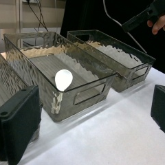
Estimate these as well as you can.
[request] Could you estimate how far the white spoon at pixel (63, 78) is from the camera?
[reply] The camera is 36.6 cm from the white spoon at pixel (63, 78).
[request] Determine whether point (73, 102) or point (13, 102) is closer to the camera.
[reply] Point (13, 102) is nearer.
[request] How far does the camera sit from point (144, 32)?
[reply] Looks like 92.8 cm.
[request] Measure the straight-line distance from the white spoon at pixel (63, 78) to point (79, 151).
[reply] About 17.8 cm.
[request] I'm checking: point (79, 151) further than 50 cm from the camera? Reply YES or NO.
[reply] NO
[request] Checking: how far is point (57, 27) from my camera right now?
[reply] About 182.2 cm from the camera.
